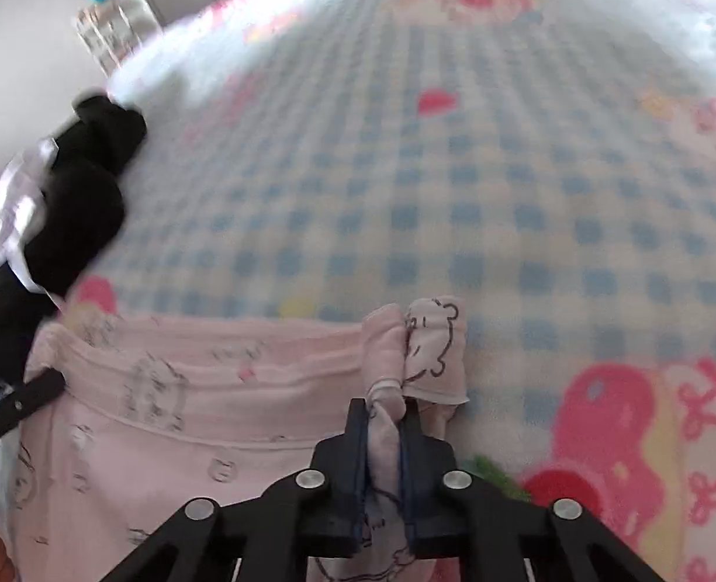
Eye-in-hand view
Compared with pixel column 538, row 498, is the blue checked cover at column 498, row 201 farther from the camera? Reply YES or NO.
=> YES
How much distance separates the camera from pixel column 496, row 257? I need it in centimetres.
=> That's 14.8 centimetres.
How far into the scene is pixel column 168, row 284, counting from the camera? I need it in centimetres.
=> Roughly 20.6 centimetres from the viewpoint.
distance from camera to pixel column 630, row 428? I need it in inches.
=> About 3.7 inches.
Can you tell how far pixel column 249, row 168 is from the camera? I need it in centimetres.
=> I'd estimate 24.9 centimetres.
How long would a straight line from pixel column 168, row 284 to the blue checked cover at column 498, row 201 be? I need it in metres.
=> I get 0.196 metres.
